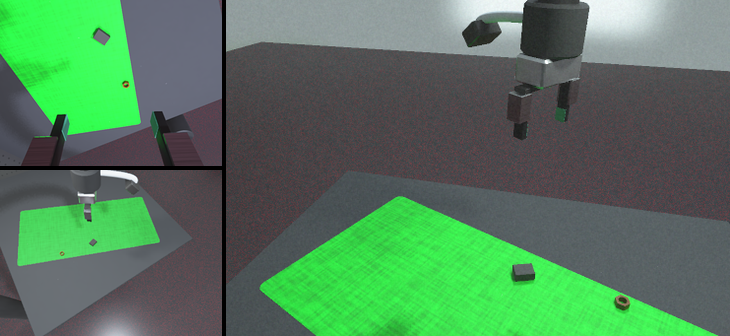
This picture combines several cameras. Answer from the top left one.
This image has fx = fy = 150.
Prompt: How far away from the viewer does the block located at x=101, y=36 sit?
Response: 339 mm.

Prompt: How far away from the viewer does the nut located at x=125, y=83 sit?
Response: 421 mm.

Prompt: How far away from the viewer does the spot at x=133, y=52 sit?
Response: 379 mm.

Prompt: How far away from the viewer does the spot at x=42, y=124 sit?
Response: 542 mm.

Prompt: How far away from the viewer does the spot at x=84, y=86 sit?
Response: 439 mm.

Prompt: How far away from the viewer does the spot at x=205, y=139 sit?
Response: 1862 mm.

